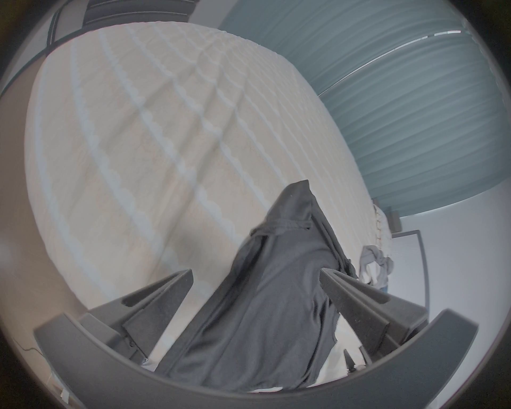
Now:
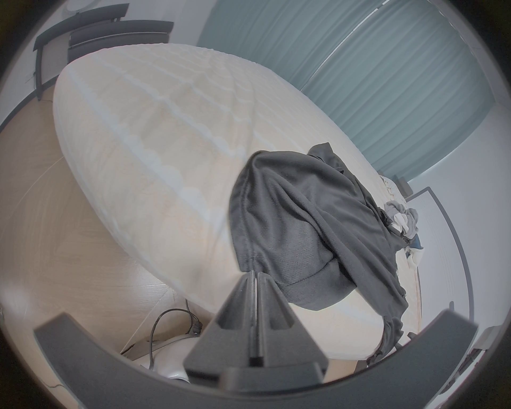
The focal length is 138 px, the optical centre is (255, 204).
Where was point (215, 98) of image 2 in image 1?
[165, 129]
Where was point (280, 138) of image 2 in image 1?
[237, 193]
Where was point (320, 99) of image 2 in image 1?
[337, 109]
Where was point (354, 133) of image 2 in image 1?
[361, 154]
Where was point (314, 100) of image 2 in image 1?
[331, 108]
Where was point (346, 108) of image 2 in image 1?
[361, 127]
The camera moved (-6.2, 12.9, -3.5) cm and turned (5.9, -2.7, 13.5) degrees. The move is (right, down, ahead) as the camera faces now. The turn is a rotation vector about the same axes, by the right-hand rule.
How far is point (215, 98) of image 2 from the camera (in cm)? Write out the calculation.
Match in image 1: (165, 129)
Lens distortion: too large to triangulate
Depth ≈ 19.9 cm
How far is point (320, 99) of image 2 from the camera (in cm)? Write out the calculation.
Match in image 1: (337, 109)
Lens distortion: too large to triangulate
Depth ≈ 118.1 cm
